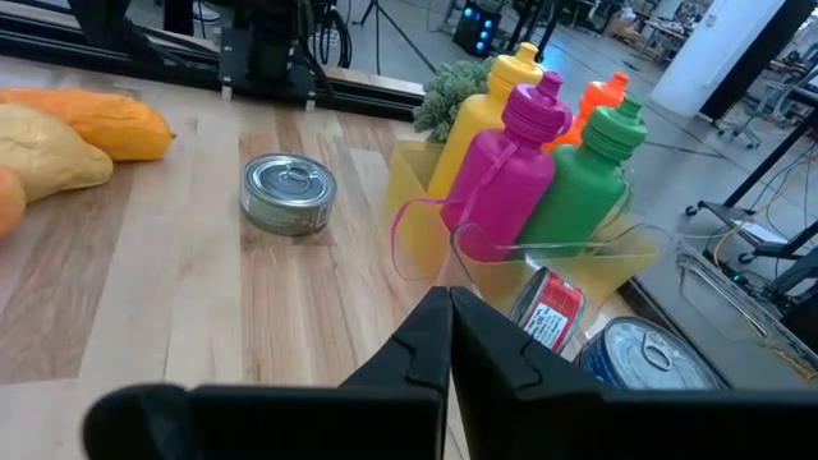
(1) Measured side to side, is the tin can at x=288, y=192 larger than 10 centimeters?
Solution: No.
(2) Could you estimate how far the tin can at x=288, y=192 is from the camera? Report lengths in centimeters.
Solution: About 37.0 centimeters.
